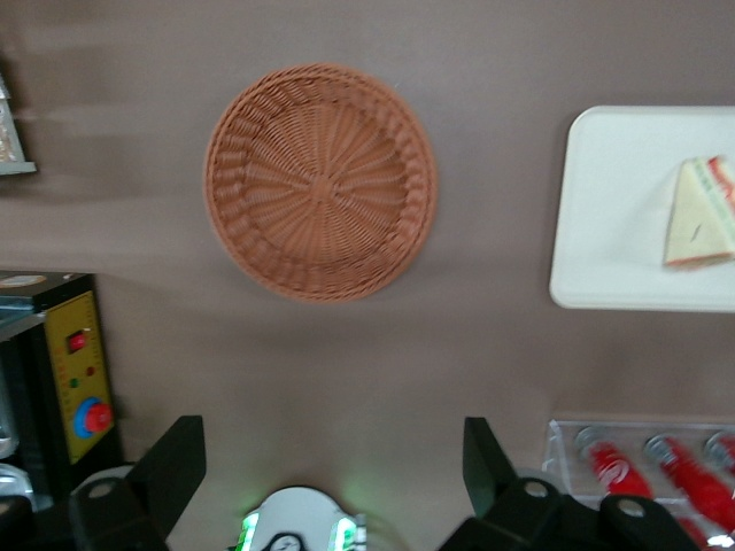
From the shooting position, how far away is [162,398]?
71.7cm

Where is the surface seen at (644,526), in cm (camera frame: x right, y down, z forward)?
(5.6, 5.0, 9.0)

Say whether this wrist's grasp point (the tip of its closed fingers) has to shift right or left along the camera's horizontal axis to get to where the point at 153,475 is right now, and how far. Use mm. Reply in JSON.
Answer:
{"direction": "left", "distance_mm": 44}

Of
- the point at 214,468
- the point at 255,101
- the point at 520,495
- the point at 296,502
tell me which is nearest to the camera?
the point at 520,495

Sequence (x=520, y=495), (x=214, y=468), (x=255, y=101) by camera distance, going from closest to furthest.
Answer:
1. (x=520, y=495)
2. (x=255, y=101)
3. (x=214, y=468)

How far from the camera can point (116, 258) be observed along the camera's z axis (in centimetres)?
65.4

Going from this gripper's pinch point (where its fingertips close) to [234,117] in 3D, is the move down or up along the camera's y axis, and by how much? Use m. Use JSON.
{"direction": "up", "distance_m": 0.252}

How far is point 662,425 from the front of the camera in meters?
0.683

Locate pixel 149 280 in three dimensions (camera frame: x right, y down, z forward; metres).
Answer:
(-0.329, -0.001, 0.661)

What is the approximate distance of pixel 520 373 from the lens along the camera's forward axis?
672 mm

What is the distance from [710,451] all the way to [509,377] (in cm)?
32.5

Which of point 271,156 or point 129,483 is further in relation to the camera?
point 271,156

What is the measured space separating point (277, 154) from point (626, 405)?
634mm

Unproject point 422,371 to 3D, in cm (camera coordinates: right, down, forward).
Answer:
(7.8, 13.7, 67.9)

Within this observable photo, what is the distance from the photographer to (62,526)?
9.9 cm

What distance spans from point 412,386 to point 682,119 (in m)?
0.508

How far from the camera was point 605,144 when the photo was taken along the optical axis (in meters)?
0.572

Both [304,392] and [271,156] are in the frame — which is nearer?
[271,156]

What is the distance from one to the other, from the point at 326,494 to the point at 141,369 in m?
0.367

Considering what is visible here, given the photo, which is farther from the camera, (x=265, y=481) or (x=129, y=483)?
(x=265, y=481)

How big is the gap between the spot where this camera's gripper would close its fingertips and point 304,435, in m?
0.600

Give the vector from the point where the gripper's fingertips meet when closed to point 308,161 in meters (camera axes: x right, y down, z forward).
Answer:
(-0.070, -0.212, 0.427)

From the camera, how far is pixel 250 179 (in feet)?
1.965

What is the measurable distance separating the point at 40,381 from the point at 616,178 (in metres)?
0.796

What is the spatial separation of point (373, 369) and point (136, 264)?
38.7 cm

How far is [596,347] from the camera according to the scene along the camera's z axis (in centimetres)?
65.4

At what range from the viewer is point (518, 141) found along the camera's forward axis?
580 millimetres
